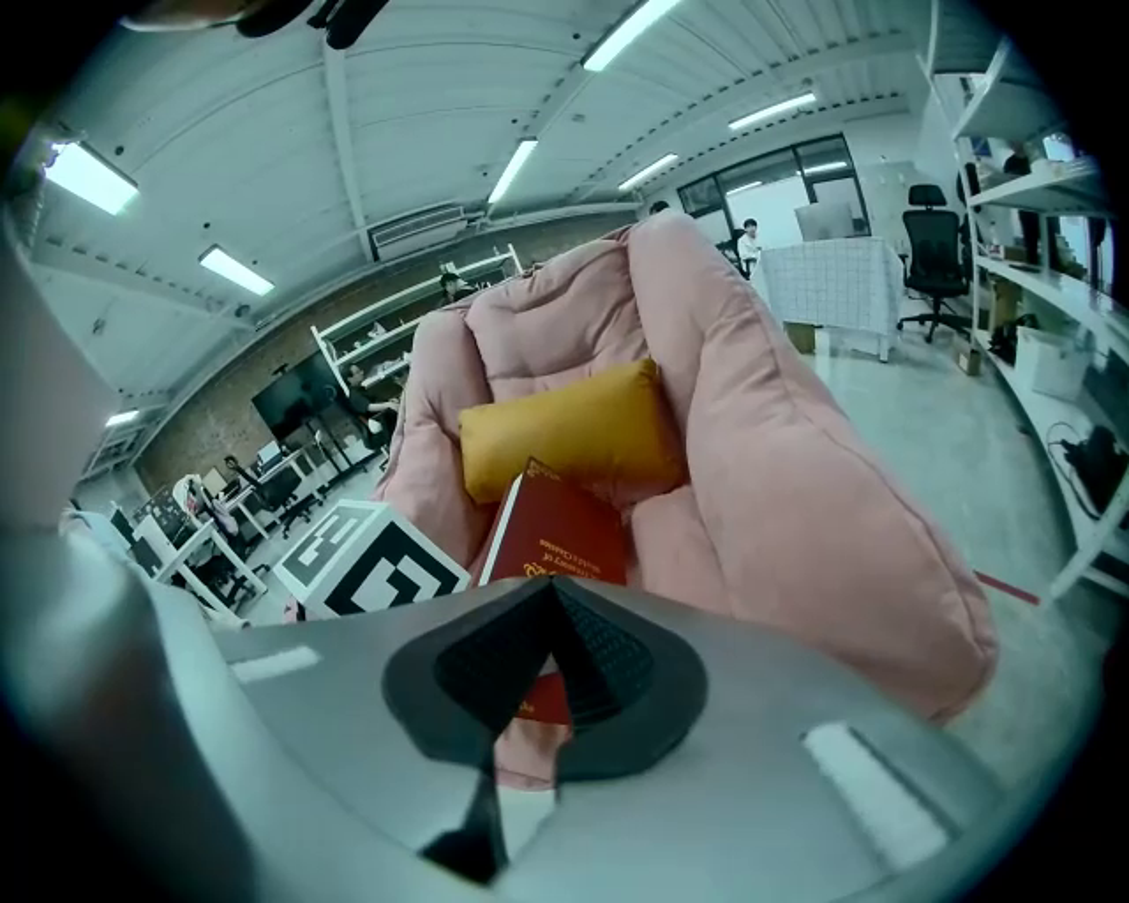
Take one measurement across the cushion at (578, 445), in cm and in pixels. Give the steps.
True size ≈ 33.1 cm
Edges: (465, 478), (667, 421)
Apparent size = sqrt((667 - 465)^2 + (478 - 421)^2) = 210 px
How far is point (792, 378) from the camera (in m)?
0.214
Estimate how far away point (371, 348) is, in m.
2.996
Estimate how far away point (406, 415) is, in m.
0.478
